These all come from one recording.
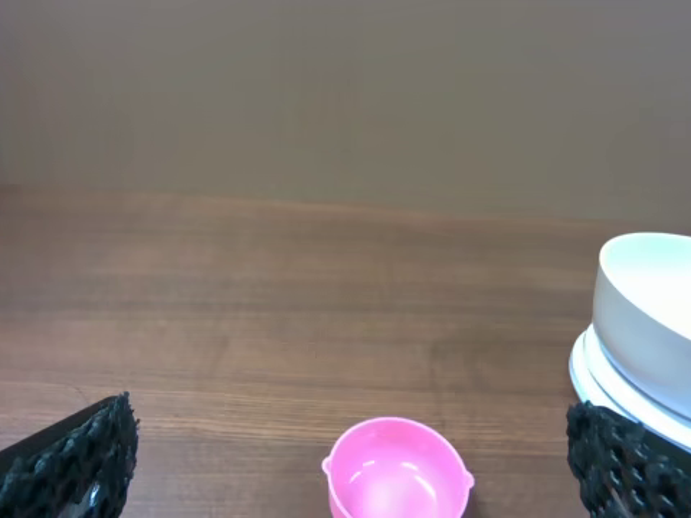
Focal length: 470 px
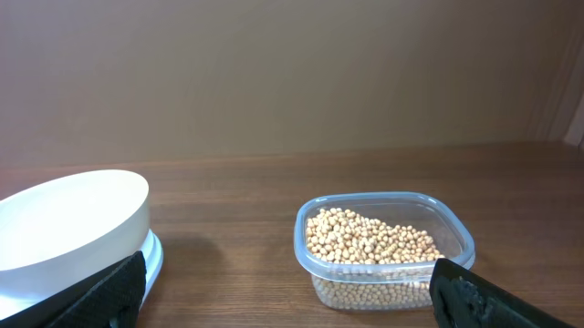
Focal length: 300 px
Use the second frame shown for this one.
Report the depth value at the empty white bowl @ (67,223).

about 359 mm

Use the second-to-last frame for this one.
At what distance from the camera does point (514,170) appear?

about 598 mm

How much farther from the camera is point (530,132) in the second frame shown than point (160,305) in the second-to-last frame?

202 mm

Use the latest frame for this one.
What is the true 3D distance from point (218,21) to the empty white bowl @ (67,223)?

about 394 mm

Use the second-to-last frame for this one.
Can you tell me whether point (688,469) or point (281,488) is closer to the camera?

point (688,469)

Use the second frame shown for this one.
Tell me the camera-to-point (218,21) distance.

about 523 mm

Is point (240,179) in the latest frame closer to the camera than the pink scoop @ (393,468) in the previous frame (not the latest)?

no

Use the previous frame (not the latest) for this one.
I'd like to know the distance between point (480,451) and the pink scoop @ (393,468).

about 63 mm

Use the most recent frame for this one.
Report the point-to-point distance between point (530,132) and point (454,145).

about 156 mm

